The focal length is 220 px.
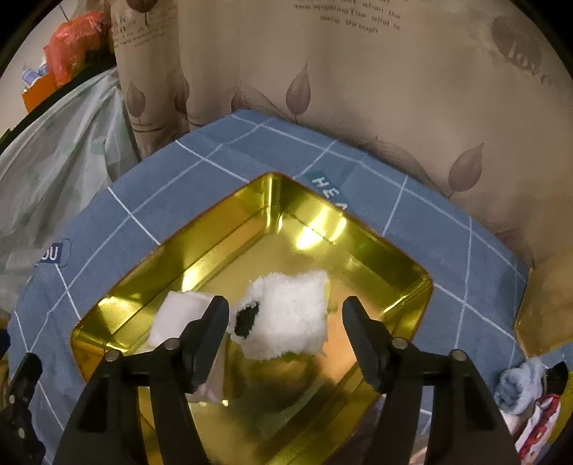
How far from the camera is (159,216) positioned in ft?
0.716

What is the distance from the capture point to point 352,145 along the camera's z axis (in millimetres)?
313

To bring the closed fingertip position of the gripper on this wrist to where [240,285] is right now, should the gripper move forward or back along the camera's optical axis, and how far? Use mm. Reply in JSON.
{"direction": "forward", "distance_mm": 53}

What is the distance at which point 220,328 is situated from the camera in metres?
0.096

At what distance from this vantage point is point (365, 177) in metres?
0.275

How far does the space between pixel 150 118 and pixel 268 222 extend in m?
0.458

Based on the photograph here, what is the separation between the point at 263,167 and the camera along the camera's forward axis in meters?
0.273

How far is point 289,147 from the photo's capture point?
11.85 inches

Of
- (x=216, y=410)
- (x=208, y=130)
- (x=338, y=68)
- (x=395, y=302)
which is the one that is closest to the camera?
(x=216, y=410)

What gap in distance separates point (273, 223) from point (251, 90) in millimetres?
304

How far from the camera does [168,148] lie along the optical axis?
0.279 m

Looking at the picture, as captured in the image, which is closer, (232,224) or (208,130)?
(232,224)

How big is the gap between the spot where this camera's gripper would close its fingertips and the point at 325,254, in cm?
8.6

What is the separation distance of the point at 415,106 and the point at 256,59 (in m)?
0.272

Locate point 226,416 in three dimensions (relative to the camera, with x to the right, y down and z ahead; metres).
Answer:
(-0.044, 0.128, 0.121)

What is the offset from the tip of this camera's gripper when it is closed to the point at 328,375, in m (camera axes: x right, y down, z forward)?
(0.032, 0.065, 0.015)

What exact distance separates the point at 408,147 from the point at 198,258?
12.18 inches

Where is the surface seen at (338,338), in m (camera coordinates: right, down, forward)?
(0.043, 0.076, 0.161)

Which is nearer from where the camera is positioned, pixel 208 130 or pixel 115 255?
pixel 115 255

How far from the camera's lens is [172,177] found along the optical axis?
25.2 cm

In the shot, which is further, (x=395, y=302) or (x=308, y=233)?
(x=308, y=233)

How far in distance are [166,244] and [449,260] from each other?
29.0 cm

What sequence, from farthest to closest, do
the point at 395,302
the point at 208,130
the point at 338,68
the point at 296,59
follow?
1. the point at 208,130
2. the point at 296,59
3. the point at 338,68
4. the point at 395,302

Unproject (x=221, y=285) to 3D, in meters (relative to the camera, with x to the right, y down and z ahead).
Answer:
(-0.054, 0.036, 0.180)

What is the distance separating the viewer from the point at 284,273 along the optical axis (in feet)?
0.625

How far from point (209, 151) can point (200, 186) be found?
0.242 ft

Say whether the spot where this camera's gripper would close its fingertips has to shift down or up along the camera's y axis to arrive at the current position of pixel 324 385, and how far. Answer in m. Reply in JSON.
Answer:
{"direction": "down", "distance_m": 0.071}
